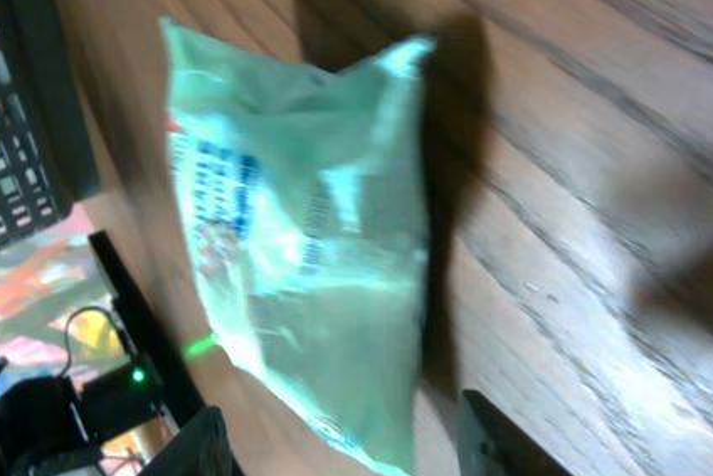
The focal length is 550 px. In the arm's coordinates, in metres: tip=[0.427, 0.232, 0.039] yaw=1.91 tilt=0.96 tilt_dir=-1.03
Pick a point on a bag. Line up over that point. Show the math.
Bag: pixel (293, 137)
Spot straight below the gripper: (511, 330)
Offset right in the picture ≈ -0.041 m
Offset up in the picture ≈ 0.038 m
Picture right, in the arm's axes = (cos(yaw), sin(yaw)) = (cos(1.91), sin(1.91)) = (-0.333, 0.943)
Picture up, in the arm's axes = (-sin(yaw), cos(yaw)) = (-0.943, -0.333)
Move = offset right * picture right + offset up * picture up = -0.041 * (-0.333, 0.943) + 0.038 * (-0.943, -0.333) = (-0.022, -0.051) m
Goal = tip + move = (0.427, 0.232) + (-0.022, -0.051) = (0.405, 0.181) m
Length of the move = sqrt((-0.022)^2 + (-0.051)^2) = 0.056 m
Already lined up (within 0.02 m)? 0.056 >= 0.02, so no
